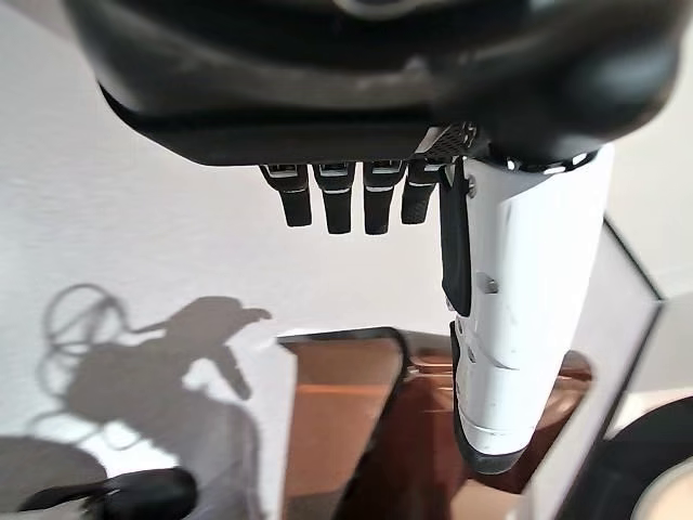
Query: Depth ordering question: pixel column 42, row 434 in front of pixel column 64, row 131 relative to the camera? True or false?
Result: True.
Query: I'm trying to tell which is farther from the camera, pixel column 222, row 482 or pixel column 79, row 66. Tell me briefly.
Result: Pixel column 79, row 66, by depth.
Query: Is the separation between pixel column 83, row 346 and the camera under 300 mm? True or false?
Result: False.
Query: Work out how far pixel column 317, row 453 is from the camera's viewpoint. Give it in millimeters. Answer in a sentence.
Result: The camera is 530 mm from pixel column 317, row 453.
